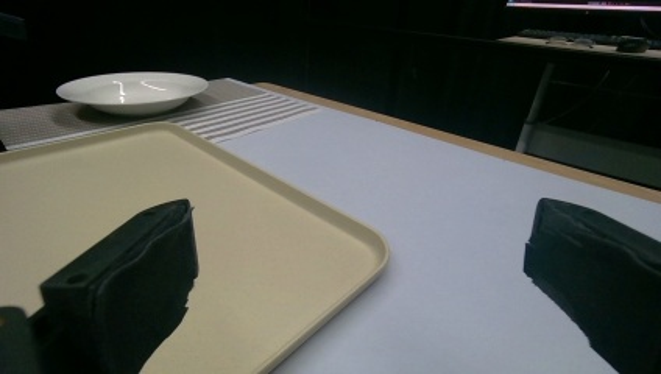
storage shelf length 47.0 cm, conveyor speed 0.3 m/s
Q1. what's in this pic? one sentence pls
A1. A wrist-camera view of a table, with dark gripper fingers in front of a cream tray and a shallow white dish on a striped mat behind it.

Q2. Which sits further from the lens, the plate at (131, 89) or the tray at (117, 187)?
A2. the plate

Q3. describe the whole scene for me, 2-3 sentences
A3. Two dark gripper fingers reach in from the left and right over a white-topped table with a light wood edge. A cream tray with a raised rim fills the left side, and a shallow white dish sits on a striped mat behind it. The background is mostly dark, with part of a lit screen at the top right.

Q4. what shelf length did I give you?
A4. The storage shelf length you gave is 47.0 cm.

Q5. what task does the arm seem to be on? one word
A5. Unclear

